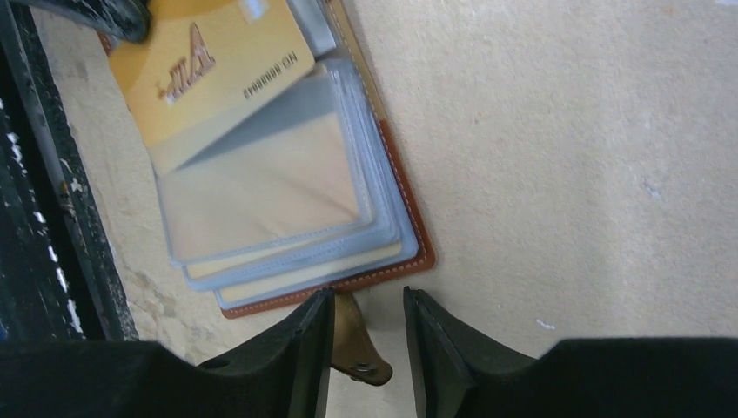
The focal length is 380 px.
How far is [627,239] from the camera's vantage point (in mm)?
129

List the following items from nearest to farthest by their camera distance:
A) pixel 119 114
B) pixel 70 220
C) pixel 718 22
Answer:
1. pixel 718 22
2. pixel 119 114
3. pixel 70 220

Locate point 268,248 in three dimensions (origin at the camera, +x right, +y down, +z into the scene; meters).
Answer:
(-0.041, 0.014, 0.145)

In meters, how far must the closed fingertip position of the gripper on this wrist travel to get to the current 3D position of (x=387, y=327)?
0.021

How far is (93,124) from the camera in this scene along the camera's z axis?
0.577 ft

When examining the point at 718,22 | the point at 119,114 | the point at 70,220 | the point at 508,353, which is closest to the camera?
the point at 508,353

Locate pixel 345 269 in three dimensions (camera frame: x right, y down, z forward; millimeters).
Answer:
(-11, 22, 147)

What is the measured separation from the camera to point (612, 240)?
13.0 centimetres

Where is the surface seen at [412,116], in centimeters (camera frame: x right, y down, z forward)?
(1.4, -3.5, 13.7)

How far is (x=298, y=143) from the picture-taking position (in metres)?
0.132

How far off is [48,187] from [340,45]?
177mm

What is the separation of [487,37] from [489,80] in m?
0.014

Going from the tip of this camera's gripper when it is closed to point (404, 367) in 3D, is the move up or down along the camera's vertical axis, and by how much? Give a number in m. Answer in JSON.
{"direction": "down", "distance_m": 0.031}

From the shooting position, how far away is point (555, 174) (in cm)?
13.0

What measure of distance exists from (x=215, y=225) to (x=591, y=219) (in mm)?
139

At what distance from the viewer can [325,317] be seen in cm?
12.4

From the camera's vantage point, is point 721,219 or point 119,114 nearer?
point 721,219

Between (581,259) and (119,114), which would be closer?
(581,259)

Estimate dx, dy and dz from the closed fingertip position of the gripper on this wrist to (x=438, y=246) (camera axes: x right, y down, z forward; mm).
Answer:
(27, -23, 1)

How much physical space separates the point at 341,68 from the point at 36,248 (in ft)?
0.655

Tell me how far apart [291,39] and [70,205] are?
6.32 inches

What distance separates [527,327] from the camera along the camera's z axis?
14.6cm

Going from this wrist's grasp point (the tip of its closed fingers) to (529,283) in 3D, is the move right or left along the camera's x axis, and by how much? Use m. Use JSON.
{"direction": "right", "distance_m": 0.060}

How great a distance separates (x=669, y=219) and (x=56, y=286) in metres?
0.288

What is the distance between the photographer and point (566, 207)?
0.431 feet

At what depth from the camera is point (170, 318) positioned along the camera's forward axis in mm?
193

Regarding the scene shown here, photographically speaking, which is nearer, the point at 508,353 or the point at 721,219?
the point at 508,353
